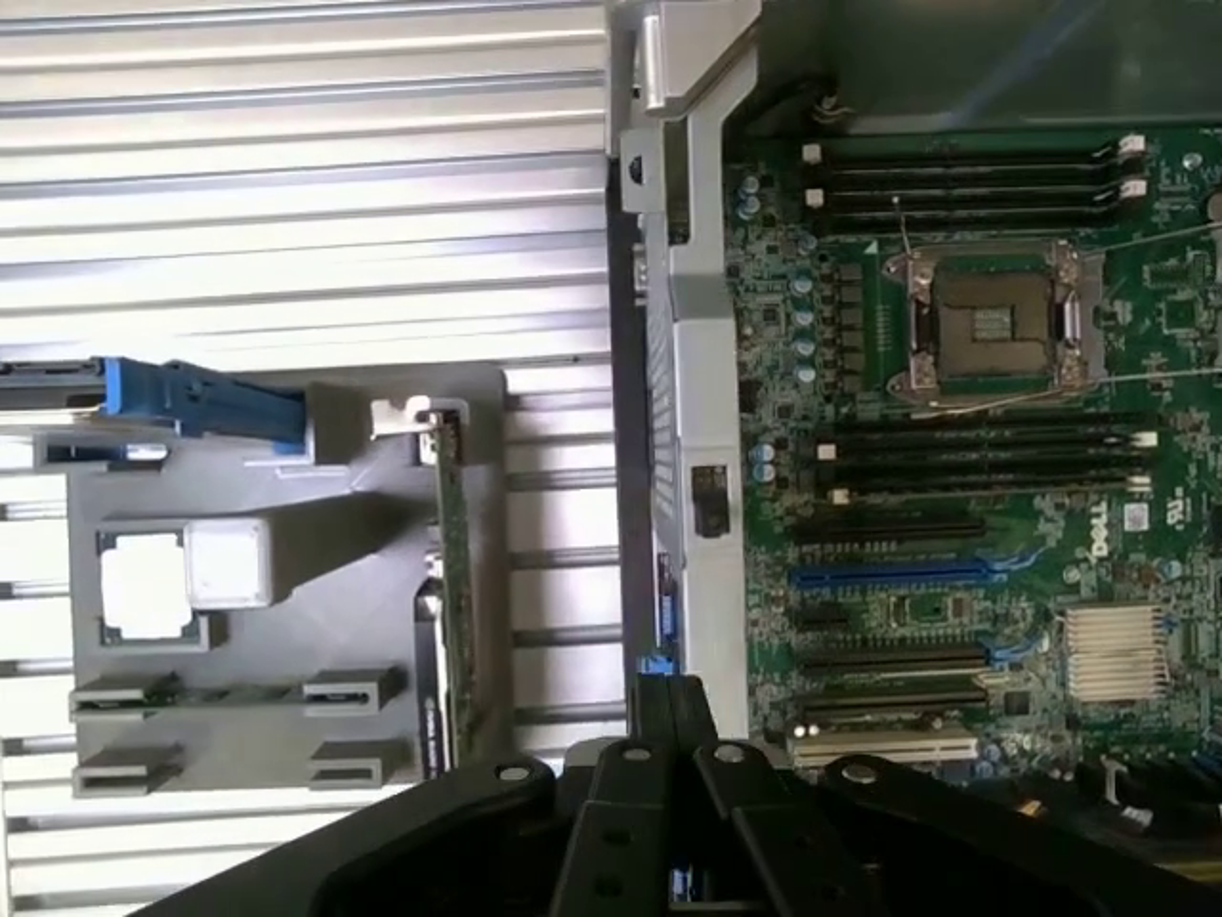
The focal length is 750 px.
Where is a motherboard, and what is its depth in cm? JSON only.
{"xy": [978, 316], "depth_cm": 35.2}
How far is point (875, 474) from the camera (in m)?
0.352
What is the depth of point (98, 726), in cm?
36.8
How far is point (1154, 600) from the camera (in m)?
0.355
